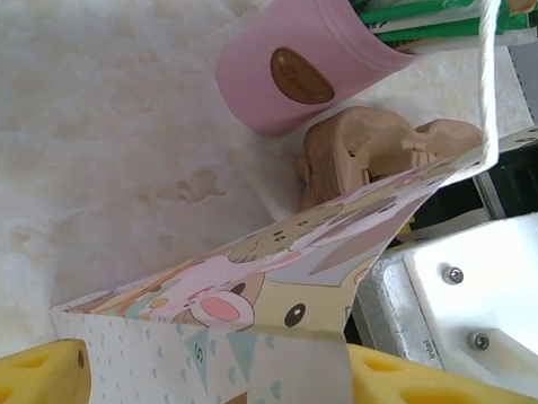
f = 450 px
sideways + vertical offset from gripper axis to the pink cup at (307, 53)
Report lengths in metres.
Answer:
right by 0.07 m and up by 0.03 m
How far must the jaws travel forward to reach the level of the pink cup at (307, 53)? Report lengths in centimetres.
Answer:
26 cm
